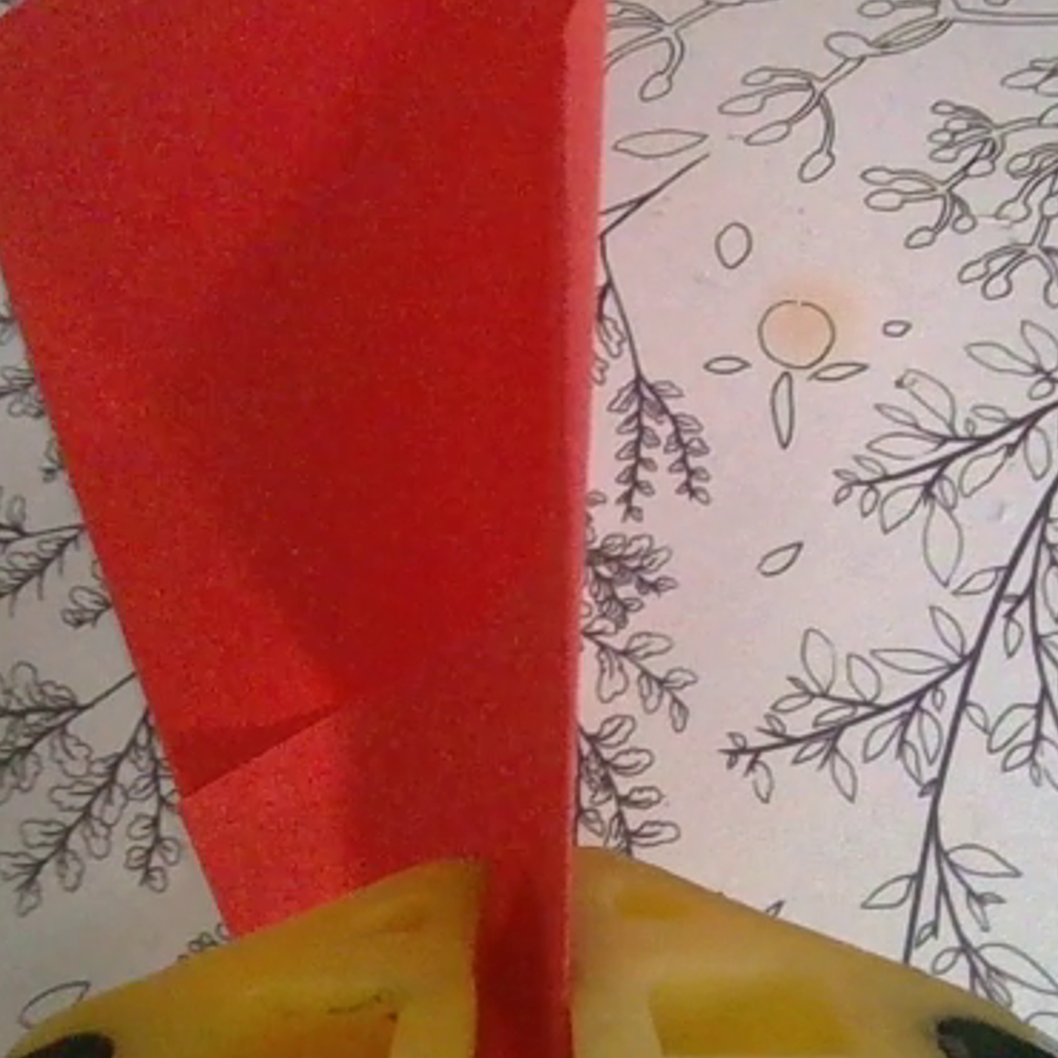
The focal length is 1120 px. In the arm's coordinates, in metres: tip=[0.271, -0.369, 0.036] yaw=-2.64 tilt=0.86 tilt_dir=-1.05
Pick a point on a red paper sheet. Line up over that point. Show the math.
Red paper sheet: pixel (327, 358)
Spot straight below the gripper: (527, 917)
Gap right in the image ≈ -0.021 m
Gap up in the image ≈ 0.061 m
Image right, in the arm's axes = (cos(yaw), sin(yaw)) = (cos(-2.64), sin(-2.64)) = (-0.877, -0.481)
Image up, in the arm's axes = (-sin(yaw), cos(yaw)) = (0.481, -0.877)
Move = gap right × image right + gap up × image up = -0.021 × (-0.877, -0.481) + 0.061 × (0.481, -0.877) = (0.048, -0.043) m
Goal = tip + move = (0.271, -0.369) + (0.048, -0.043) = (0.319, -0.412) m
Distance to move = √(0.048² + (-0.043)²) = 0.064 m
Already lined up (within 0.02 m)? 0.064 ≥ 0.02, so no
